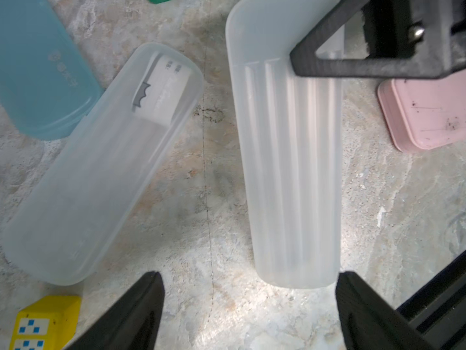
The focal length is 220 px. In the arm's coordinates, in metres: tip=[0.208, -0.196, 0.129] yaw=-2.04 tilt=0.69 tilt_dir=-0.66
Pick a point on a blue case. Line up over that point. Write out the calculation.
Blue case: at (9, 29)
Going straight down, the gripper lands at: (232, 238)
Offset right in the image ≈ -0.211 m
Offset up in the image ≈ 0.181 m
Image right, in the arm's axes = (cos(yaw), sin(yaw)) = (cos(-2.04), sin(-2.04)) = (-0.452, -0.892)
Image up, in the arm's axes = (-sin(yaw), cos(yaw)) = (0.892, -0.452)
Move = offset right × image right + offset up × image up = -0.211 × (-0.452, -0.892) + 0.181 × (0.892, -0.452) = (0.257, 0.106) m
Goal = tip + move = (0.208, -0.196) + (0.257, 0.106) = (0.465, -0.090) m
Distance to move = √(0.257² + 0.106²) = 0.278 m
Already lined up (within 0.02 m)? 0.278 ≥ 0.02, so no
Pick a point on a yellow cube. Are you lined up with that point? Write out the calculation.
Yellow cube: at (46, 322)
Going straight down, the gripper lands at: (232, 238)
Offset right in the image ≈ -0.138 m
Offset up in the image ≈ -0.046 m
Image right, in the arm's axes = (cos(yaw), sin(yaw)) = (cos(-2.04), sin(-2.04)) = (-0.452, -0.892)
Image up, in the arm's axes = (-sin(yaw), cos(yaw)) = (0.892, -0.452)
Move = offset right × image right + offset up × image up = -0.138 × (-0.452, -0.892) + (-0.046) × (0.892, -0.452) = (0.021, 0.144) m
Goal = tip + move = (0.208, -0.196) + (0.021, 0.144) = (0.229, -0.052) m
Distance to move = √(0.021² + 0.144²) = 0.146 m
Lined up (within 0.02 m)? 0.146 ≥ 0.02, so no
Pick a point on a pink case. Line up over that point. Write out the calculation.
Pink case: at (436, 113)
Going straight down, the gripper lands at: (232, 238)
Offset right in the image ≈ 0.219 m
Offset up in the image ≈ 0.121 m
Image right, in the arm's axes = (cos(yaw), sin(yaw)) = (cos(-2.04), sin(-2.04)) = (-0.452, -0.892)
Image up, in the arm's axes = (-sin(yaw), cos(yaw)) = (0.892, -0.452)
Move = offset right × image right + offset up × image up = 0.219 × (-0.452, -0.892) + 0.121 × (0.892, -0.452) = (0.009, -0.250) m
Goal = tip + move = (0.208, -0.196) + (0.009, -0.250) = (0.217, -0.446) m
Distance to move = √(0.009² + (-0.250)²) = 0.250 m
Already lined up (within 0.02 m)? 0.250 ≥ 0.02, so no
